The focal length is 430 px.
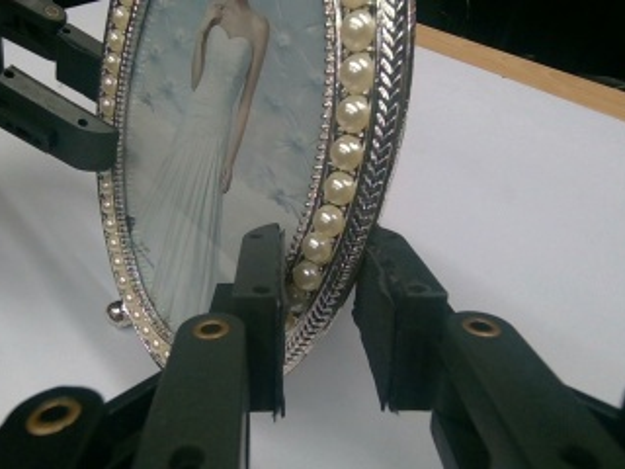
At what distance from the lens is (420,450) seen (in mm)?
159

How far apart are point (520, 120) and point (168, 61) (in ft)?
0.907

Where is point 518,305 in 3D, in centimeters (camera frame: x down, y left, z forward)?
(3.4, -9.7, 20.8)

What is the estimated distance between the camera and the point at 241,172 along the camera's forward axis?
11.9 centimetres

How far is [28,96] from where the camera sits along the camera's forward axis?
136mm

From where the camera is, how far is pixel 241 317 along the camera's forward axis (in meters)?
0.072

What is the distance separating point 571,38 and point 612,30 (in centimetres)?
12.0

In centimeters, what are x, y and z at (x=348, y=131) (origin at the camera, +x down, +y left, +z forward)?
(-2.0, -0.7, 8.3)

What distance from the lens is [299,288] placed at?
3.60 inches

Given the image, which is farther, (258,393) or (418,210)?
(418,210)

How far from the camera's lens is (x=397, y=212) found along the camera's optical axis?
0.809 feet

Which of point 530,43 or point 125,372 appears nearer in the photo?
point 125,372

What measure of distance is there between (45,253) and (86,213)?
0.102ft

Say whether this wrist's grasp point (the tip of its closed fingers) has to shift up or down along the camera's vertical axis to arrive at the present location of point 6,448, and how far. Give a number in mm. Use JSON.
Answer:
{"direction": "down", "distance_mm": 19}

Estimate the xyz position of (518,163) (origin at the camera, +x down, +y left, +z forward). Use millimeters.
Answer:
(-47, -135, 288)

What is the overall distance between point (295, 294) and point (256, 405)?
1.00 inches

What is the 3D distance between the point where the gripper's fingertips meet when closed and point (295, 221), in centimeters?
1.7

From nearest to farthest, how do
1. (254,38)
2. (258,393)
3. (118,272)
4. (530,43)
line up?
(258,393) < (254,38) < (118,272) < (530,43)

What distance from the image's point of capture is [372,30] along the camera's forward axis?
79 millimetres

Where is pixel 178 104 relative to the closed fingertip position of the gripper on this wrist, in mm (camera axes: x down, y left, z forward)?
(-50, 46, 27)

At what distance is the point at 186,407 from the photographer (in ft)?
0.169

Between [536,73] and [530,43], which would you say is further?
[530,43]

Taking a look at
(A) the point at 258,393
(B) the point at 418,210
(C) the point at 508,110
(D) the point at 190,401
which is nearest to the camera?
(D) the point at 190,401

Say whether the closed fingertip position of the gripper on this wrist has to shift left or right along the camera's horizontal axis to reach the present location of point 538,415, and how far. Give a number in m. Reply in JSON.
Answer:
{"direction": "right", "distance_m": 0.026}

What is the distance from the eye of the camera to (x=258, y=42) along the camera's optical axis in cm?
10.4

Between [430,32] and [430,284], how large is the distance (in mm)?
467

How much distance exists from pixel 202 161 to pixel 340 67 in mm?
67
